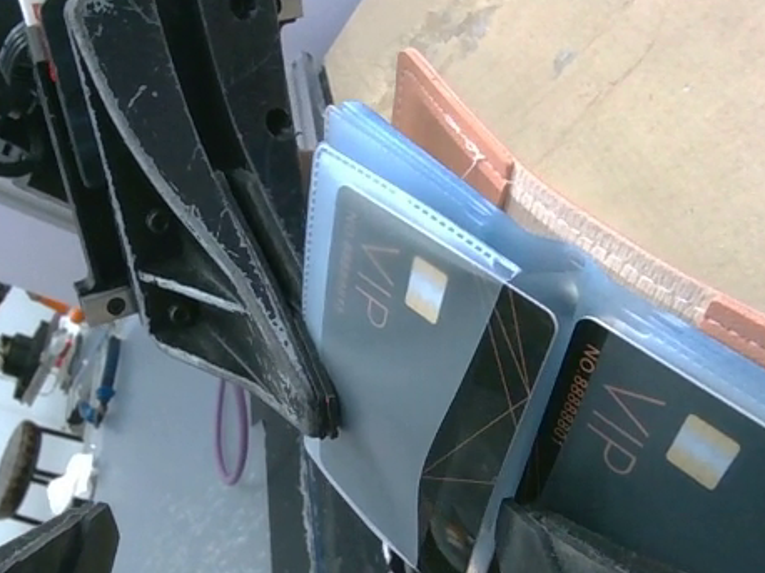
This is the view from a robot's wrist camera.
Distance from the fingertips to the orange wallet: 9.0 cm.
